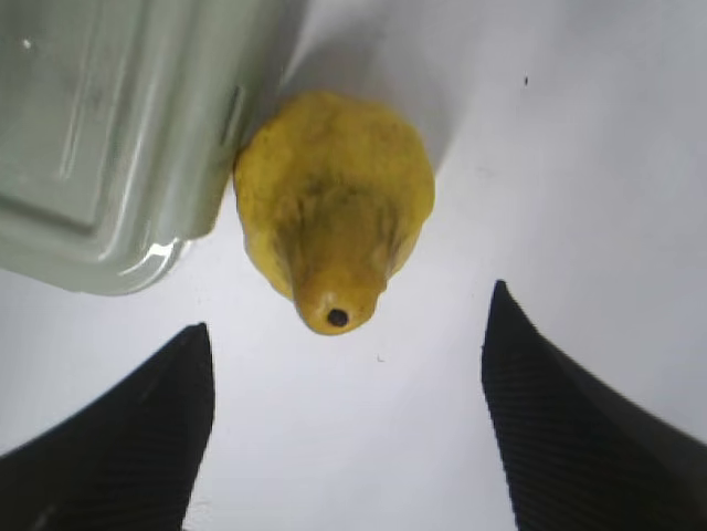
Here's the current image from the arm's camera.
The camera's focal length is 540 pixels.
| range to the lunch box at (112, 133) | 158 millimetres |
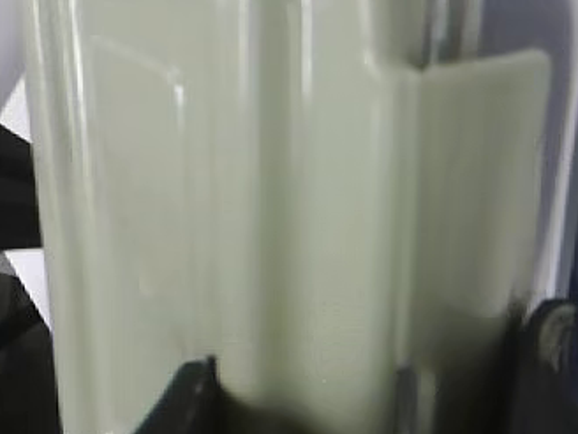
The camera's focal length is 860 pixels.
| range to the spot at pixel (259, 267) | 104 millimetres |
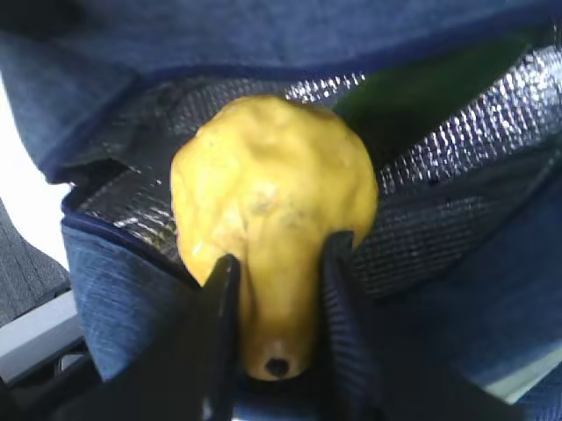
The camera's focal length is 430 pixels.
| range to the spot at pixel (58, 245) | 314 millimetres |
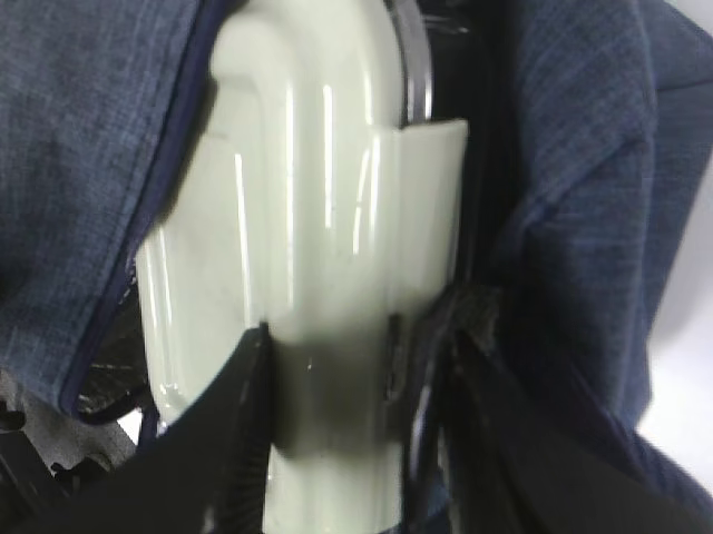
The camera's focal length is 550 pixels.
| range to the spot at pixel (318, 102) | 94 millimetres |
